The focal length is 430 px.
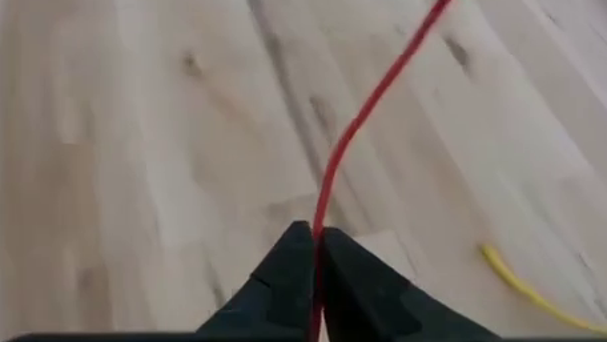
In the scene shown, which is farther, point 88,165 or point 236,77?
point 236,77

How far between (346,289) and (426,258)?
0.17m

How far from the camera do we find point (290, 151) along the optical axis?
25.7cm

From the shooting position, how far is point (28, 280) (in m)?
0.20

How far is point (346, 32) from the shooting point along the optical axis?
309 millimetres

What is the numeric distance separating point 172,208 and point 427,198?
14.6cm

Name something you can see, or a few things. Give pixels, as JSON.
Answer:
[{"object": "red cord", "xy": [377, 96]}]

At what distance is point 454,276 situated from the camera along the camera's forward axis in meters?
0.24

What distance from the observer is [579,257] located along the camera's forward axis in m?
0.25

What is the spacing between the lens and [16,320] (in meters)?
0.19

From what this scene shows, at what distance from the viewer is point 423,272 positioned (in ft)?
0.77

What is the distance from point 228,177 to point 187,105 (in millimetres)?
55

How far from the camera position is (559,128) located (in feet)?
0.97

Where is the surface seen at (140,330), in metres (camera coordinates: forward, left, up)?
(0.198, 0.077, -0.075)

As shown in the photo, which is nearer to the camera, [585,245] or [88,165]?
[88,165]

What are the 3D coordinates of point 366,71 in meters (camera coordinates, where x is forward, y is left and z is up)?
(0.295, -0.042, 0.068)

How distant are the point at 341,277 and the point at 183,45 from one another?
242mm

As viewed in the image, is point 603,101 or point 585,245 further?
point 603,101
